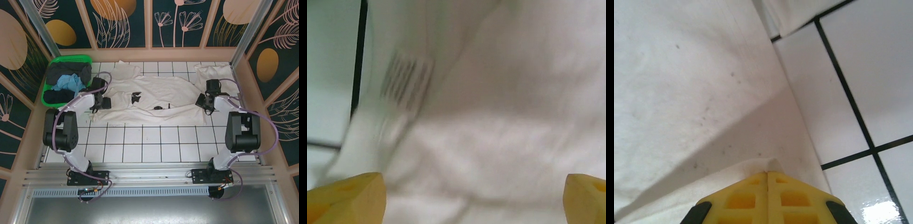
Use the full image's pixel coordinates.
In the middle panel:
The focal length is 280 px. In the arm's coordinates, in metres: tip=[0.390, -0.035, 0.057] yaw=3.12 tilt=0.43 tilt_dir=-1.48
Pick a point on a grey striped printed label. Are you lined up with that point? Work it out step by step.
Grey striped printed label: at (409, 81)
Where the gripper would land: (478, 148)
Offset right in the image ≈ -0.036 m
Offset up in the image ≈ 0.034 m
Image right, in the arm's axes = (cos(yaw), sin(yaw)) = (cos(3.12), sin(3.12)) = (-1.000, 0.022)
Image up, in the arm's axes = (-sin(yaw), cos(yaw)) = (-0.022, -1.000)
Move = offset right * image right + offset up * image up = -0.036 * (-1.000, 0.022) + 0.034 * (-0.022, -1.000) = (0.035, -0.035) m
Target = tip + move = (0.390, -0.035) + (0.035, -0.035) = (0.425, -0.070) m
Length of the move = sqrt(0.035^2 + (-0.035)^2) = 0.049 m
Lined up (within 0.02 m)? 0.049 >= 0.02, so no
